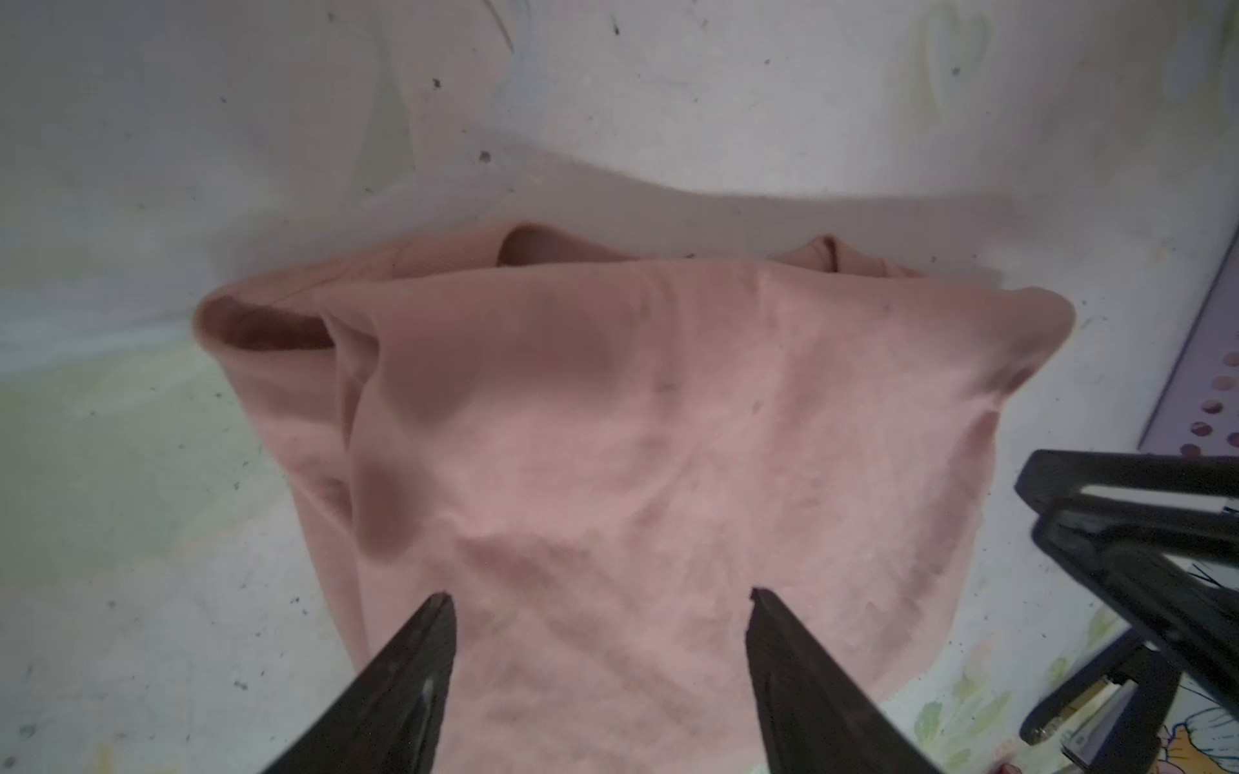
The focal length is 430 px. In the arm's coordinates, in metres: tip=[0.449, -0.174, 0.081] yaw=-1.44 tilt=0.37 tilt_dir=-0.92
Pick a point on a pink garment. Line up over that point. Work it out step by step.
Pink garment: at (595, 442)
Where the gripper would land: (565, 534)
Offset right in the image: about 0.008 m
Offset up in the image: about 0.028 m
Image right, in the arm's axes = (cos(yaw), sin(yaw)) = (cos(-1.44), sin(-1.44)) = (0.130, -0.991)
Image up, in the arm's axes = (-sin(yaw), cos(yaw)) = (0.991, 0.130)
Move = offset right * image right + offset up * image up = 0.008 * (0.130, -0.991) + 0.028 * (0.991, 0.130) = (0.029, -0.004) m
Goal = tip + move = (0.449, -0.174) + (0.029, -0.004) = (0.478, -0.178) m
Length of the move = sqrt(0.029^2 + (-0.004)^2) = 0.029 m
Lined up before the move (within 0.02 m)? 0.029 >= 0.02, so no
